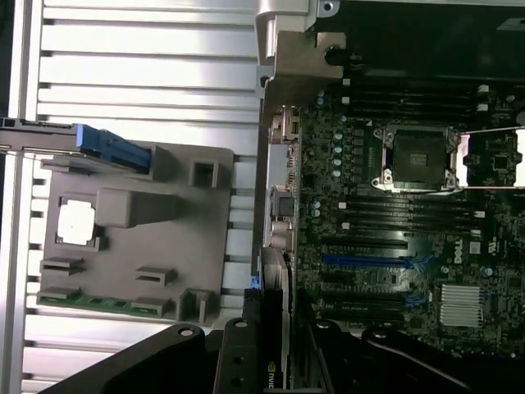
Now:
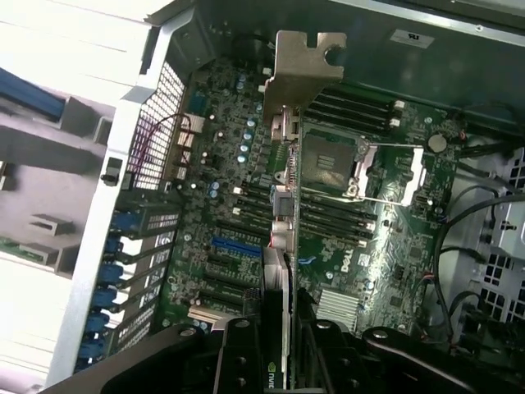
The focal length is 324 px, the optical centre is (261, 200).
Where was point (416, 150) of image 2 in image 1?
[519, 131]
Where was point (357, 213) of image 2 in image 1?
[459, 204]
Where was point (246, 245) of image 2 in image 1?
[356, 256]
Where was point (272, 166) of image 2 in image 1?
[367, 174]
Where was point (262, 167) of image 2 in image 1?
[358, 176]
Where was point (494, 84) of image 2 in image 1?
out of view
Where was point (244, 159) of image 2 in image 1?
[339, 173]
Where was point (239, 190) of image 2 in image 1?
[344, 205]
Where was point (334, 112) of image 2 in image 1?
[416, 109]
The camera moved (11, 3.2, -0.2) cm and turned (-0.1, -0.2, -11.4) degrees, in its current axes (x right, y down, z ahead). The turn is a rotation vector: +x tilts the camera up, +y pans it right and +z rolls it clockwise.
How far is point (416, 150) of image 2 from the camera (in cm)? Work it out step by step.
Same point in image 1: (519, 131)
Lens distortion: small
With the camera's turn undone = (519, 131) rotated by (0.1, 0.2, 11.4) degrees = (530, 183)
Disparity in x = 530 - 416 = 114 px
Pixels from centre = 530 - 261 = 269 px
Depth = (focal length * move right - pixels from centre * move ahead) / disparity = (324 * 11 - 269 * (-0.2)) / 114 = (3564 - (-53.8)) / 114 = 3617.8 / 114 = 31.7 cm
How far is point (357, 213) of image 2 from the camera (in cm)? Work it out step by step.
Same point in image 1: (459, 204)
Lens distortion: small
With the camera's turn undone = (459, 204) rotated by (0.1, 0.2, 11.4) degrees = (456, 243)
Disparity in x = 456 - 357 = 99 px
Pixels from centre = 456 - 261 = 195 px
Depth = (focal length * move right - pixels from centre * move ahead) / disparity = (324 * 11 - 195 * (-0.2)) / 99 = (3564 - (-39)) / 99 = 3603 / 99 = 36.4 cm
